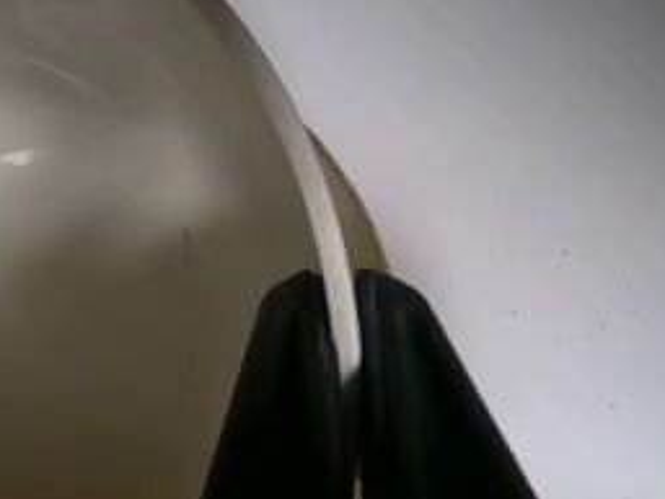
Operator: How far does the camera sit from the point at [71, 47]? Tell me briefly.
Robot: Roughly 14.9 cm.
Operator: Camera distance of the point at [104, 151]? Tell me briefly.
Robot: 15.9 cm from the camera.
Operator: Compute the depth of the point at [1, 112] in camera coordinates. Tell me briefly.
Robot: Close to 15.8 cm.
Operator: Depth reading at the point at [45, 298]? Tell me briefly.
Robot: The point at [45, 298] sits about 16.4 cm away.
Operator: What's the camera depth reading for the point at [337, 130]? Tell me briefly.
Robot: Looks like 19.1 cm.
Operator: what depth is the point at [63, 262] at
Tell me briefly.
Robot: I'd estimate 16.4 cm.
